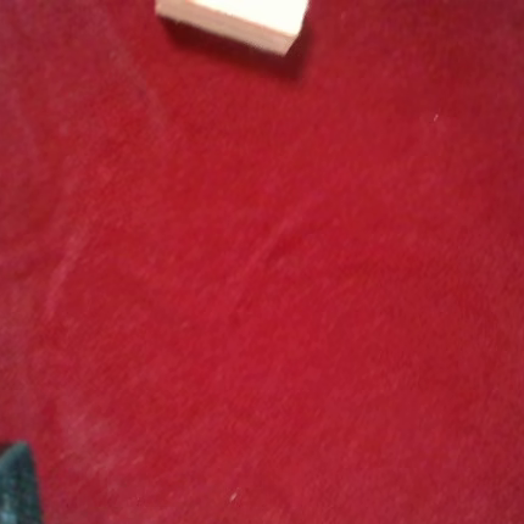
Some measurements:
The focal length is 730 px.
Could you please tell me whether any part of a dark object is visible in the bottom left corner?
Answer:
Yes, part of a dark object is visible in the bottom left corner.
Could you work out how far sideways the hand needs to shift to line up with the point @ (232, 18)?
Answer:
About 1.4 inches to the left.
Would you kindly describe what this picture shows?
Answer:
A red, fabric-like surface fills most of the view, with a pale, block-like object partly visible at the top edge and a dark bluish object at the bottom left corner.
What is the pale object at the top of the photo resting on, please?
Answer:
A red, fuzzy surface.
